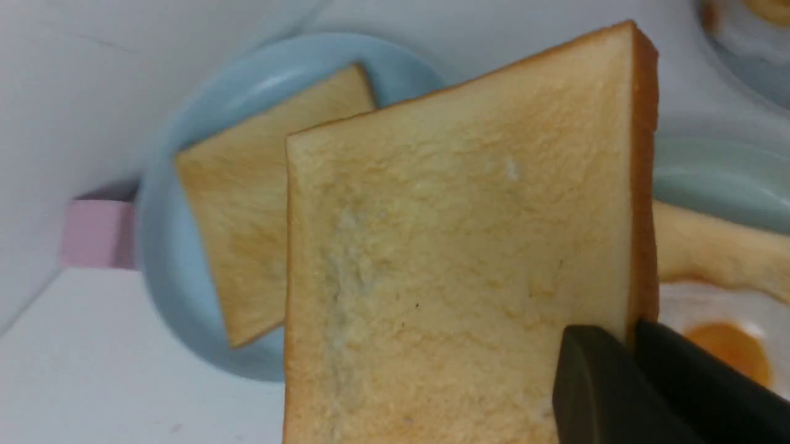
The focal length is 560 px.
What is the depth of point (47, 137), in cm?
25.9
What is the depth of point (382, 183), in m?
0.144
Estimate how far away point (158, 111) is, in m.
0.299
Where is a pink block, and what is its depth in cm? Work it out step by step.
Pixel: (100, 219)
Edge pixels: (97, 267), (99, 200)
Apparent size = √((99 − 97)² + (267 − 200)²) = 67 px
Physical size ≈ 3.7 cm
Distance from the camera = focal length × physical size ÷ apparent size = 560 × 3.7 ÷ 67 = 30.9 cm
